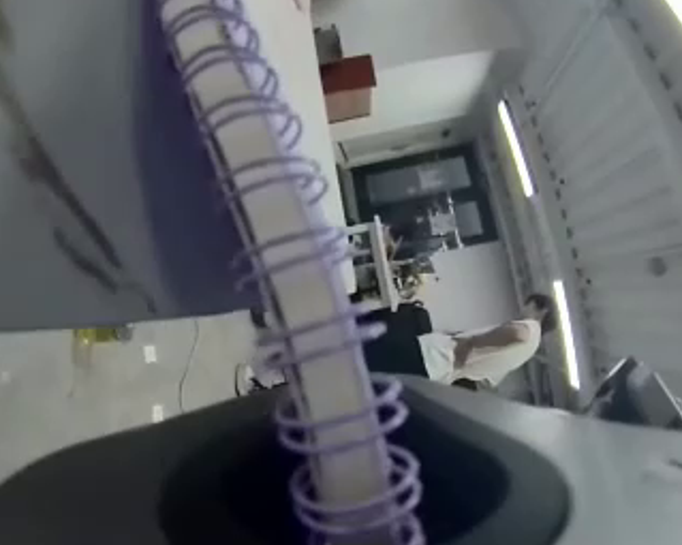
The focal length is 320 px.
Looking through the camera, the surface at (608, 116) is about 208 cm away.
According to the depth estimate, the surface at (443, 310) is 478 cm from the camera.
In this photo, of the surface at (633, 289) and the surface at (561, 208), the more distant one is the surface at (561, 208).
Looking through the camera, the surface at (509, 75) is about 327 cm away.
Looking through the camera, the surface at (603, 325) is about 292 cm away.
